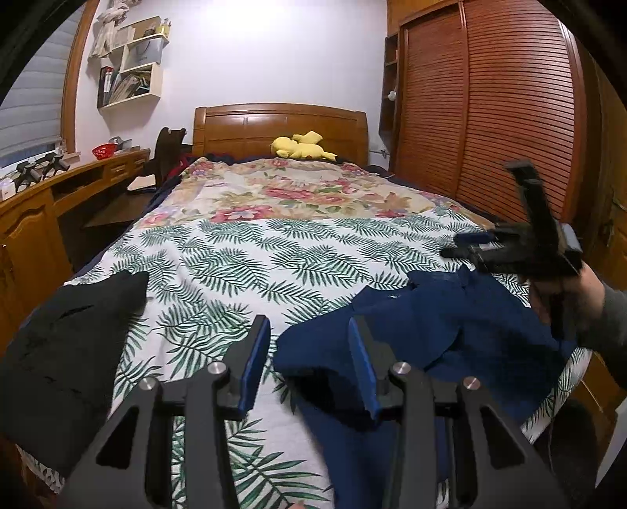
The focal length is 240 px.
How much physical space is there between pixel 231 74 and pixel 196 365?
2.144 metres

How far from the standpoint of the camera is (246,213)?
78.0 centimetres

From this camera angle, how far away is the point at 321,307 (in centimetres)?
38.4

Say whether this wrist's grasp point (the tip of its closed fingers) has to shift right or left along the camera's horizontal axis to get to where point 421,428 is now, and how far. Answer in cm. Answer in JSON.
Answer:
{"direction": "right", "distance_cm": 3.1}

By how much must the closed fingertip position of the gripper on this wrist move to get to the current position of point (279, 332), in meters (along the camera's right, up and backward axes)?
(-0.042, -0.065, -0.190)

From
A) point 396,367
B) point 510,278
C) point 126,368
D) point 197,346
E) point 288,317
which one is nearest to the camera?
point 396,367

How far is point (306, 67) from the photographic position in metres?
1.585

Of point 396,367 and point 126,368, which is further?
point 126,368

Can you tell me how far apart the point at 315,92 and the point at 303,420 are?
2225 millimetres

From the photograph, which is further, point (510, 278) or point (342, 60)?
point (342, 60)

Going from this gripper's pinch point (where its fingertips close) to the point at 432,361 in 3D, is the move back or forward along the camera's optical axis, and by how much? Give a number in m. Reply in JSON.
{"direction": "forward", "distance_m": 0.109}

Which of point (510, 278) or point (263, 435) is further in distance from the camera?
point (510, 278)

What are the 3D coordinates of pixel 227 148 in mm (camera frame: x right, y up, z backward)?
(-653, 880, -1670)

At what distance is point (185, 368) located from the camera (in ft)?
0.793

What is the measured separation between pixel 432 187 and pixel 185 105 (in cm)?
201.0

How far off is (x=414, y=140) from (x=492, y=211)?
0.847 meters

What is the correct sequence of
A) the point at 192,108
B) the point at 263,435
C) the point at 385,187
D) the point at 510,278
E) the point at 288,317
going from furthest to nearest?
1. the point at 192,108
2. the point at 385,187
3. the point at 510,278
4. the point at 288,317
5. the point at 263,435

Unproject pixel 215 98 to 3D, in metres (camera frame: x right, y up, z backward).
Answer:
(-0.793, 1.341, -1.550)

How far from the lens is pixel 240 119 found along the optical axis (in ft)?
5.377

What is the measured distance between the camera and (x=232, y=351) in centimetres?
8.8

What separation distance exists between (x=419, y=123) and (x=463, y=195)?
2.198 feet

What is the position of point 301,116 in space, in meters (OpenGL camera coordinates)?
(-0.081, 1.192, -1.737)

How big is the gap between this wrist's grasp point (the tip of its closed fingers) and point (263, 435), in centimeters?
14.7

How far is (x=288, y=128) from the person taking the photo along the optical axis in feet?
5.702

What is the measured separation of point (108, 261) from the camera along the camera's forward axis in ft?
1.466

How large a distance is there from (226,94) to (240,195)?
1294 mm

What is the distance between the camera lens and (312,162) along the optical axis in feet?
5.387
